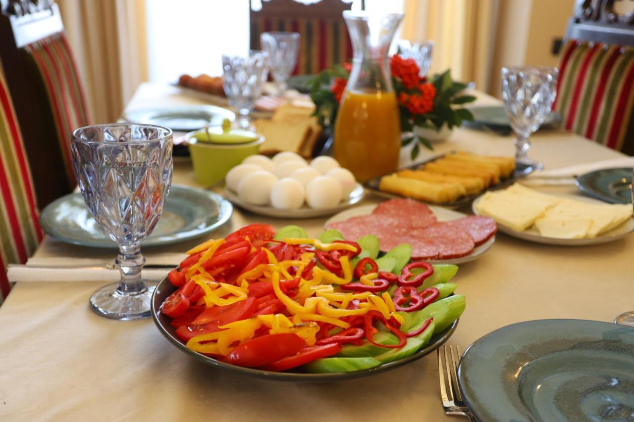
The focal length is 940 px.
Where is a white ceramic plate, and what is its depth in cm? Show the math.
Pixel: (439, 216)
Edges: (330, 217), (490, 246)
Apparent size = sqrt((490 - 330)^2 + (246 - 217)^2) = 163 px
True size ≈ 19.7 cm
Depth = focal length * true size / apparent size = 940 * 19.7 / 163 = 113.6 cm
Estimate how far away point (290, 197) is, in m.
1.15
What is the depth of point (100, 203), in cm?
89.8
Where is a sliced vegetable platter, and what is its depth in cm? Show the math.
Pixel: (306, 305)
Edges: (151, 303), (463, 308)
Apparent size = sqrt((463 - 151)^2 + (308 - 303)^2) = 312 px
True size ≈ 27.7 cm
Depth = focal length * true size / apparent size = 940 * 27.7 / 312 = 83.5 cm
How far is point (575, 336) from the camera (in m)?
0.83
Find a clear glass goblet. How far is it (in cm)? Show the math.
Pixel: (124, 201)
Edges: (124, 123), (126, 319)
Apparent size = sqrt((126 - 124)^2 + (319 - 123)^2) = 196 px
True size ≈ 18.8 cm
Depth = focal length * true size / apparent size = 940 * 18.8 / 196 = 90.2 cm
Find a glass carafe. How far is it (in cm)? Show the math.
Pixel: (369, 101)
Edges: (367, 179), (372, 16)
Apparent size = sqrt((372 - 367)^2 + (179 - 16)^2) = 163 px
True size ≈ 22.8 cm
Depth = focal length * true size / apparent size = 940 * 22.8 / 163 = 131.5 cm
